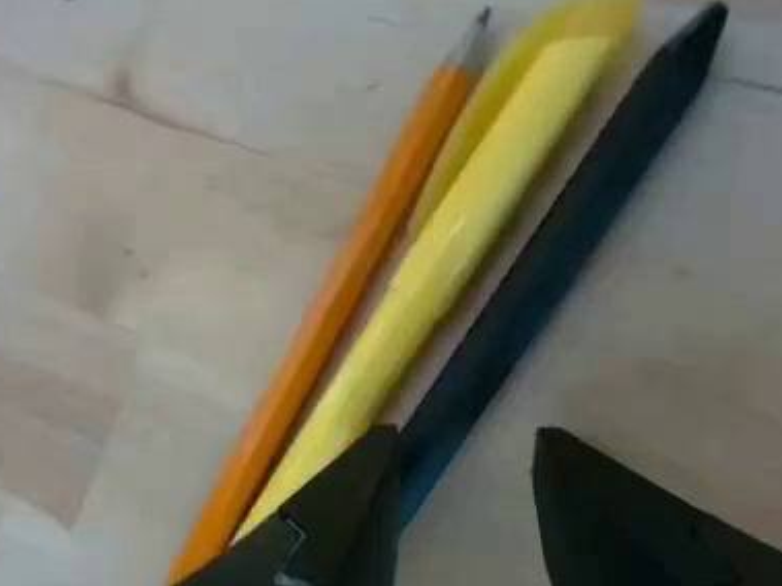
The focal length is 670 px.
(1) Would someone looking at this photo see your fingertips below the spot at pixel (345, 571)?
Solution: No.
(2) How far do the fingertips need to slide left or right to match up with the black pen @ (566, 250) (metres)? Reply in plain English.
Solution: About 0.017 metres to the right.
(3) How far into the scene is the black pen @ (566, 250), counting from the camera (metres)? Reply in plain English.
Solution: Maybe 0.115 metres.
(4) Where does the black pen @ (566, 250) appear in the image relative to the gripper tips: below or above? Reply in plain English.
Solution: The black pen @ (566, 250) appears above the gripper tips in the image.
